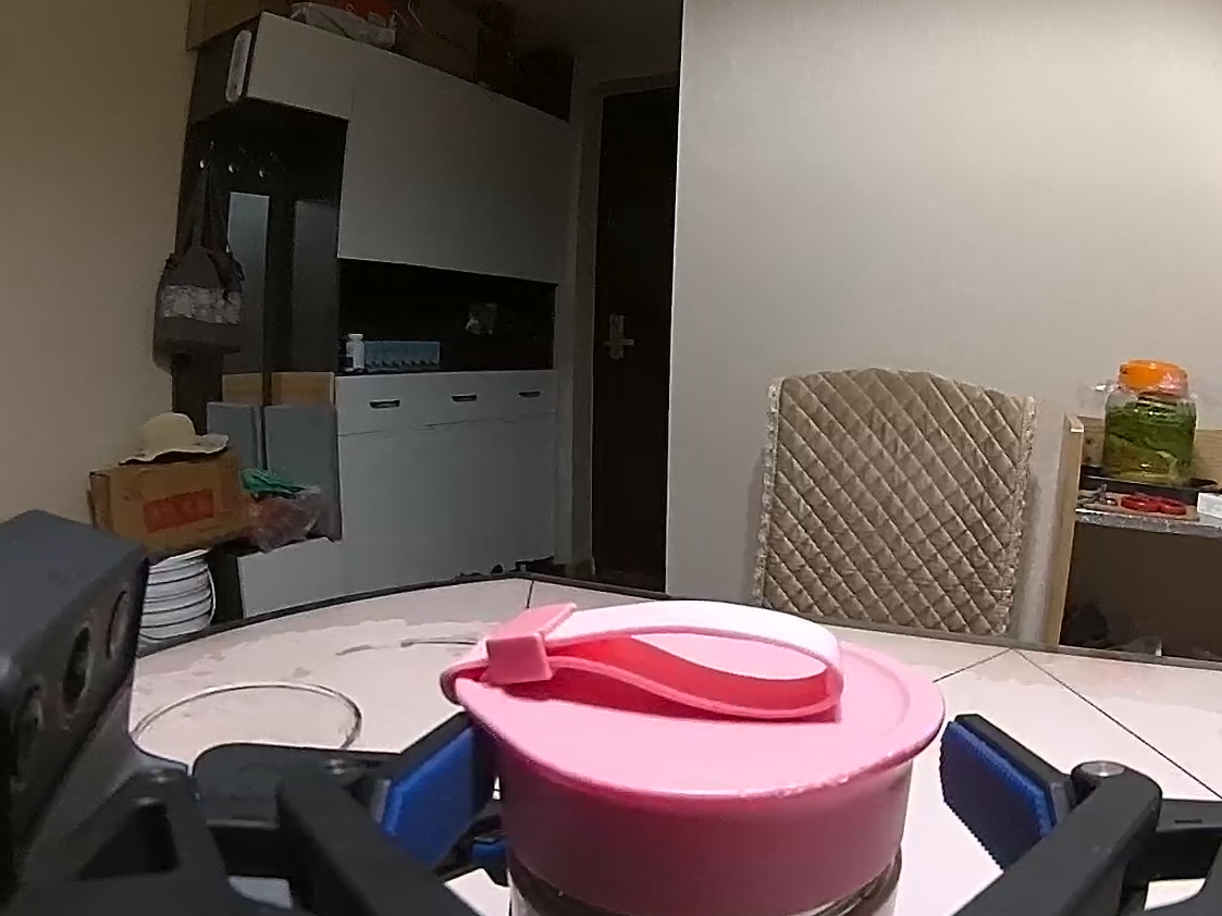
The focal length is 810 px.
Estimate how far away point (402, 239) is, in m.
2.331
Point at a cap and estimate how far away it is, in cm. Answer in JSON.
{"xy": [703, 814], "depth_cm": 10.6}
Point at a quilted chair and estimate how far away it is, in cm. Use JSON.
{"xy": [893, 498], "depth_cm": 122.6}
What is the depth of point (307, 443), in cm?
220.5
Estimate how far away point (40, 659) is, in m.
0.084
